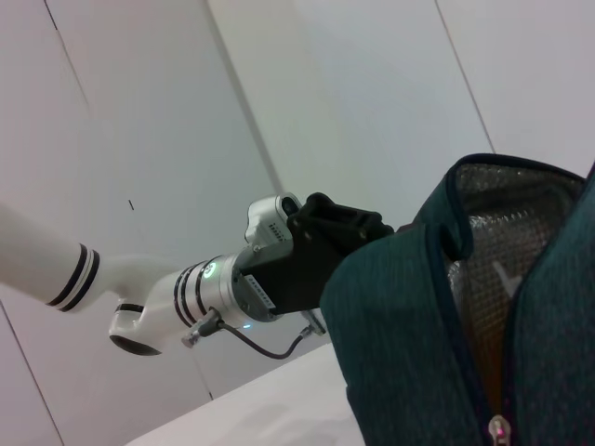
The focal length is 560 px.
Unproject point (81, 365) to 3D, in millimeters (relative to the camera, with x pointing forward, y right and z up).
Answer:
(1422, -558, -352)

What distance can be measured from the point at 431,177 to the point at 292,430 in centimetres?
51.7

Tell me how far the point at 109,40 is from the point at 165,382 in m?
0.899

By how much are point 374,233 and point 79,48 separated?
1379 mm

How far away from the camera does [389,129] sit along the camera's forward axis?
96.6 cm

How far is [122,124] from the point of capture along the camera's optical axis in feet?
4.835

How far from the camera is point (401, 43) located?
2.805 ft

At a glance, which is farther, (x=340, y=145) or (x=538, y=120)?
(x=340, y=145)

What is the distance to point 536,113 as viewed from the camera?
0.680 metres

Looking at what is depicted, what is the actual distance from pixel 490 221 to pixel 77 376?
53.54 inches

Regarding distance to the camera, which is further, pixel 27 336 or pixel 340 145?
pixel 27 336

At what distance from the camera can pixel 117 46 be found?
1.482 meters

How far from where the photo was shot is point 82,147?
145.1 centimetres

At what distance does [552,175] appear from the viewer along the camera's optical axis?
30.1 cm

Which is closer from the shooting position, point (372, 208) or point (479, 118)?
point (479, 118)

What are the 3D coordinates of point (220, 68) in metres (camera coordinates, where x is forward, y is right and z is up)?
(1.530, -0.226, 0.426)

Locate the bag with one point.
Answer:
(408, 334)

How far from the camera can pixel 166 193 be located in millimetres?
1486
